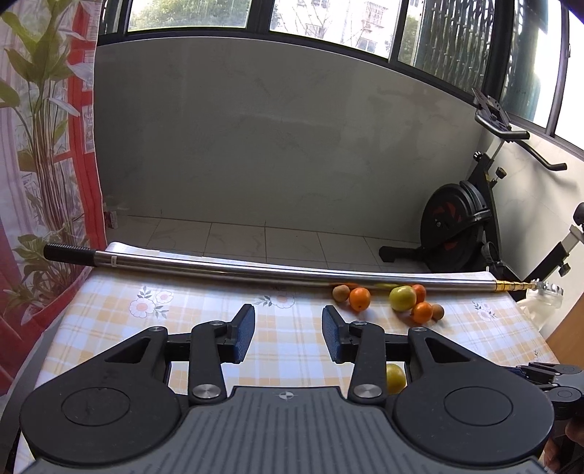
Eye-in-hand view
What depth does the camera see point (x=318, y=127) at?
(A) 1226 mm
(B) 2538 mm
A
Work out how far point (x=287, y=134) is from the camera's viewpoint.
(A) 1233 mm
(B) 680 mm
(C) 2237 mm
A
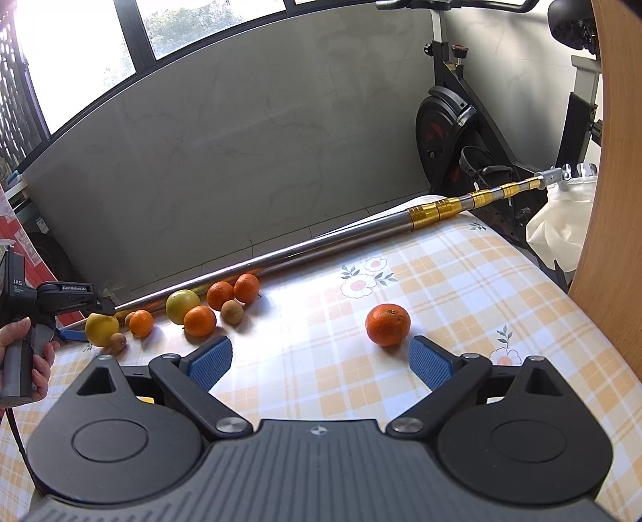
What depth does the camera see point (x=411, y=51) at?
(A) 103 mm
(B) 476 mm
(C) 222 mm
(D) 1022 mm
D
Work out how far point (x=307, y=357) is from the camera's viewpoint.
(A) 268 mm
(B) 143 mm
A
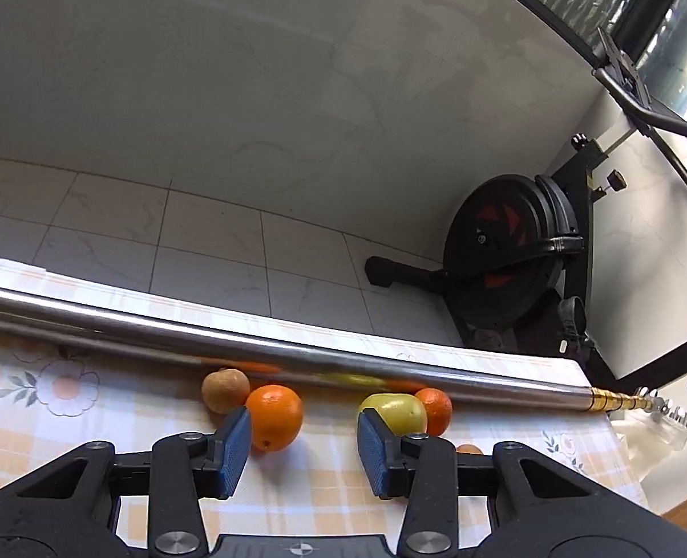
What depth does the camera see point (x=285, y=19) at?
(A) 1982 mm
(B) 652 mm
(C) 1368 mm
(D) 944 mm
D
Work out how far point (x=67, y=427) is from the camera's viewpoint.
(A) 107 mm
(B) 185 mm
B
